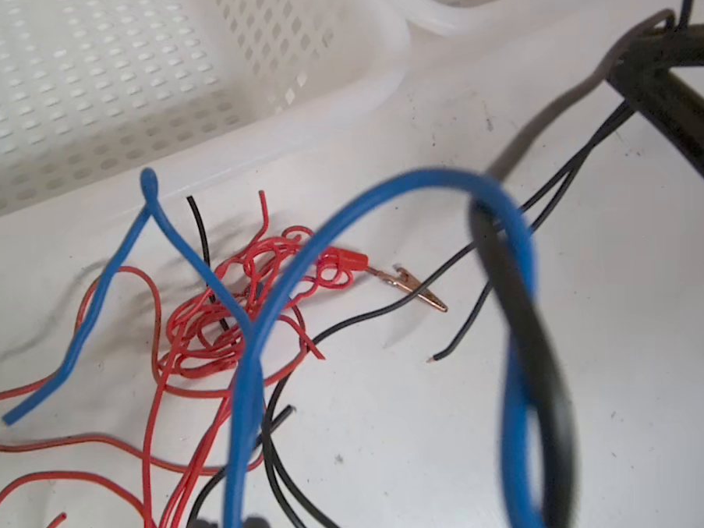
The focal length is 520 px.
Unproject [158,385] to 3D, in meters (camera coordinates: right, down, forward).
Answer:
(-0.099, 0.059, 0.252)

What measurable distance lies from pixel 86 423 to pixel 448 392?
19.5 cm

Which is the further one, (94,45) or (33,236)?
(94,45)

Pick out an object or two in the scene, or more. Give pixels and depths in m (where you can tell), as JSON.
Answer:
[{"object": "red knot", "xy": [212, 320], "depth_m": 0.264}, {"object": "blue cable", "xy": [243, 402]}]

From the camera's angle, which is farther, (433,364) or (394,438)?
(433,364)

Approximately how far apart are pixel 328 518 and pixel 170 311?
0.413 ft

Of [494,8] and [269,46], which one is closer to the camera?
[494,8]

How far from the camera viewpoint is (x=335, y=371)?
290 millimetres

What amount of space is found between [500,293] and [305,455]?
20.8cm

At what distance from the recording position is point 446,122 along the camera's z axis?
371 millimetres

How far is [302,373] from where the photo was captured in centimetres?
28.3

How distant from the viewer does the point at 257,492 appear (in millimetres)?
256

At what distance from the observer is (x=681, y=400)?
0.362 meters

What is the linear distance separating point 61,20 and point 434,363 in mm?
295

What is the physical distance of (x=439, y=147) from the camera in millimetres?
362

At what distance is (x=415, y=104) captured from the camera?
0.367 meters

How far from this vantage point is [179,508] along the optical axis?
0.239 metres

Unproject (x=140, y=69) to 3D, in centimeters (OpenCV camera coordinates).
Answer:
(-12.9, -11.2, 29.7)
